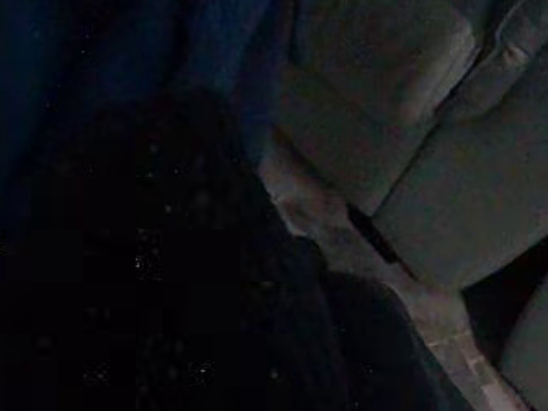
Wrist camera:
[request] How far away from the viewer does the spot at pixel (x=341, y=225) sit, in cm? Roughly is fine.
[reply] 104 centimeters
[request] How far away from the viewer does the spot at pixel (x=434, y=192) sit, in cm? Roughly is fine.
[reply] 88 centimeters
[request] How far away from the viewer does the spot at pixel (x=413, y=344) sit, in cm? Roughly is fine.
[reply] 7 centimeters
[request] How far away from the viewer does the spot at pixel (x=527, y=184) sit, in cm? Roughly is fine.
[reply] 79 centimeters
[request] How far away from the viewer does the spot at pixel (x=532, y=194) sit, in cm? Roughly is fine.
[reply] 79 centimeters
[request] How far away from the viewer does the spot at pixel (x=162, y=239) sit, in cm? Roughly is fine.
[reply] 6 centimeters
